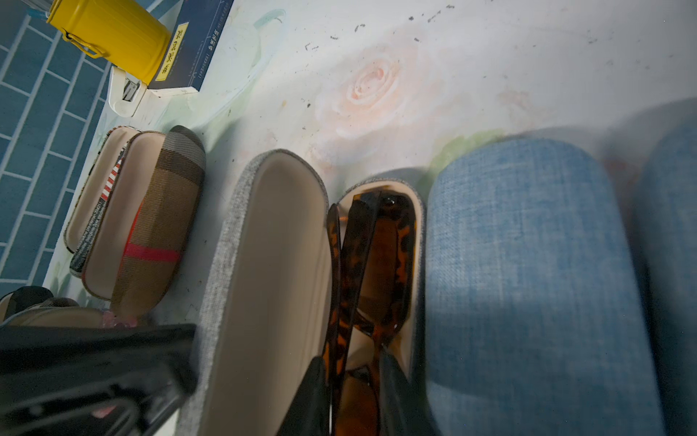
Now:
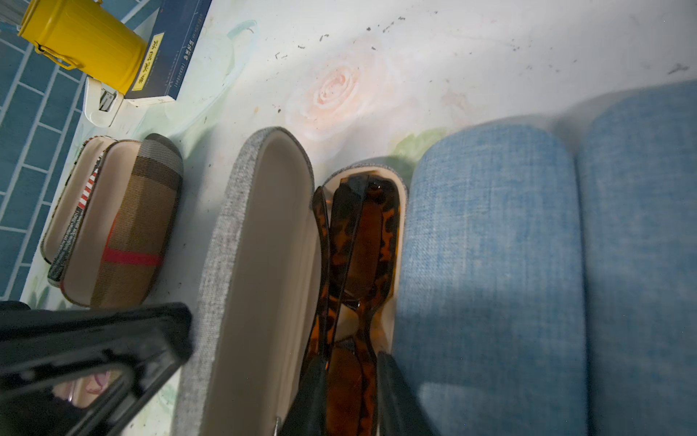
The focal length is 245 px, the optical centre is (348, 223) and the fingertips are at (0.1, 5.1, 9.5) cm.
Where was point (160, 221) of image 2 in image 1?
[182, 216]
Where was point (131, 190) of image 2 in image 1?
[155, 184]
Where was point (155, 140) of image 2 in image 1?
[180, 133]
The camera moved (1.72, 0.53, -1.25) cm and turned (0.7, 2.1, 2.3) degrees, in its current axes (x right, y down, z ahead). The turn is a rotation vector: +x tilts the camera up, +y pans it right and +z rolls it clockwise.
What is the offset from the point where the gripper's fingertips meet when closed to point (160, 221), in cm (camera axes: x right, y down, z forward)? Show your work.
In image 1: (182, 216)
Lens distortion: small, but non-square pixels can throw off triangulation
Depth ~ 22.9 cm
Right of the camera = (x - centre x) * depth / focal length = (160 - 348) * 22.9 / 245 = -17.6 cm
Down from the camera = (y - centre y) * depth / focal length = (221 - 223) * 22.9 / 245 = -0.2 cm
Offset = (right, down, depth) - fingertips = (-17.6, -0.2, 22.9) - (0.1, 5.1, 9.5) = (-17.7, -5.3, 13.4) cm
If I closed now, would that point be between the fingertips? no
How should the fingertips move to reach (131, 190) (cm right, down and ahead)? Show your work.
In image 1: (155, 184)
Lens distortion: small
Without the rotation = (155, 184) rotated by (-0.7, -2.1, -2.3) degrees = (139, 194)
Shift in x = 139 - 131 = 8 px, too small to triangulate
Depth ~ 20.5 cm
Right of the camera ~ -18.2 cm
Down from the camera ~ -2.6 cm
Offset = (right, down, depth) - fingertips = (-18.2, -2.6, 20.5) - (0.1, 5.1, 9.5) = (-18.3, -7.7, 11.0) cm
If I closed now, would that point be between the fingertips? no
